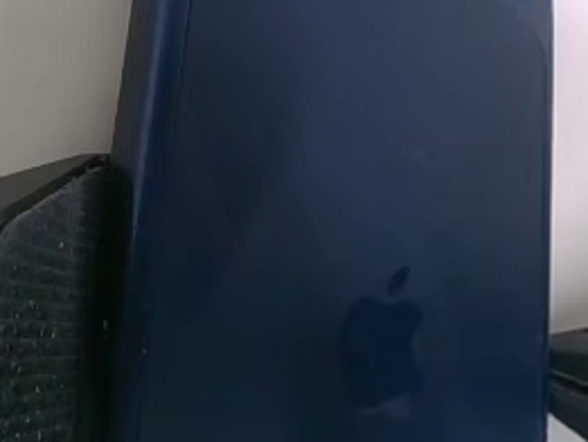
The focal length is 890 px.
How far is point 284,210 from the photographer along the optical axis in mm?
105

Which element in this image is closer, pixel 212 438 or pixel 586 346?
pixel 212 438

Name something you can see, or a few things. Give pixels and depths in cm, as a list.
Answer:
- phone (350, 242): 11.2 cm

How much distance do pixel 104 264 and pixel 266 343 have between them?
0.067 ft

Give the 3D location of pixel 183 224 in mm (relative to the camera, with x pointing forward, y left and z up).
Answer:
(95, 11, 0)

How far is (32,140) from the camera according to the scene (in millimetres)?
101

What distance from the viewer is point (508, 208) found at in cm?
13.6

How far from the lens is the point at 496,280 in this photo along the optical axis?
0.435ft

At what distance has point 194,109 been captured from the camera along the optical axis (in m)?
0.10

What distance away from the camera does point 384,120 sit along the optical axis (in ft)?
0.39

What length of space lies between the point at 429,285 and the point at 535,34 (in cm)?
4.9

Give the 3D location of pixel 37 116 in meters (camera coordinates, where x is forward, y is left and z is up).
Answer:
(0.101, 0.029, 0.012)

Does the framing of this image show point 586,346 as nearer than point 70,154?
No

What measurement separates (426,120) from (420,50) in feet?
0.03

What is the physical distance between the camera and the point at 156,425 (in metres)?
0.09

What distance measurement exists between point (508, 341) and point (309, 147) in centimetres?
4.7

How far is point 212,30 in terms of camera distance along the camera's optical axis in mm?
99
